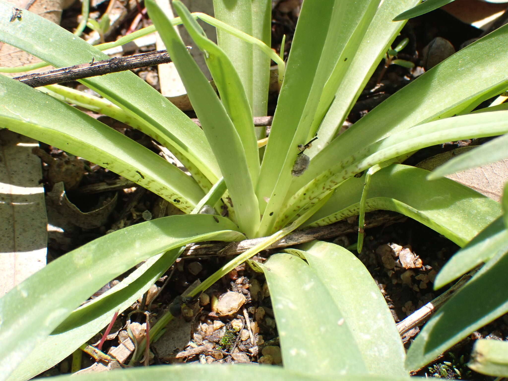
The object referred to as the small pebble at (229, 303) is roughly 1.4 centimeters long.
The object referred to as the small rock at (437, 51) is roughly 1.9 centimeters long.
Measured across, the strap-shaped leaf at (414, 202) comes to 1.8 centimeters.
Width-wise, the small rock at (437, 51) comes in at 1.3 centimeters.
Between the small rock at (437, 51) and the strap-shaped leaf at (414, 202), the nearer to the camera turns out to be the strap-shaped leaf.
From where the picture was taken, the small pebble at (229, 303) is about 20.5 centimeters away.
The range from the camera to the dead leaf fragment at (75, 212) is 23.0 centimeters.
The depth of the thin red stem at (107, 331) is 19.4 centimeters.
